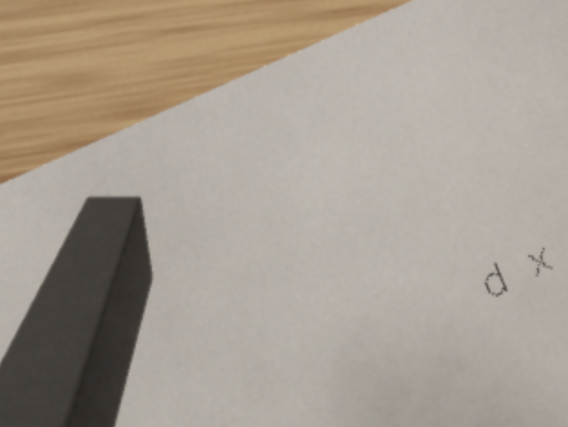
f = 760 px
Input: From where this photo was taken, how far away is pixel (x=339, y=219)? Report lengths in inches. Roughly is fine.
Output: 6 inches
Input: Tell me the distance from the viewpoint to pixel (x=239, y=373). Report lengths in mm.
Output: 153 millimeters
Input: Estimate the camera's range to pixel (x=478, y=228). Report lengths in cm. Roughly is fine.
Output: 15 centimeters
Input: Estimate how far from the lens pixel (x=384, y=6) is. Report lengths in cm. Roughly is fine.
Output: 14 centimeters
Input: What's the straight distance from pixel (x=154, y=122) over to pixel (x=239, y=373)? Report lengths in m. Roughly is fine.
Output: 0.05 meters
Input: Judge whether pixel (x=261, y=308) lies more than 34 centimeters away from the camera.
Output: no
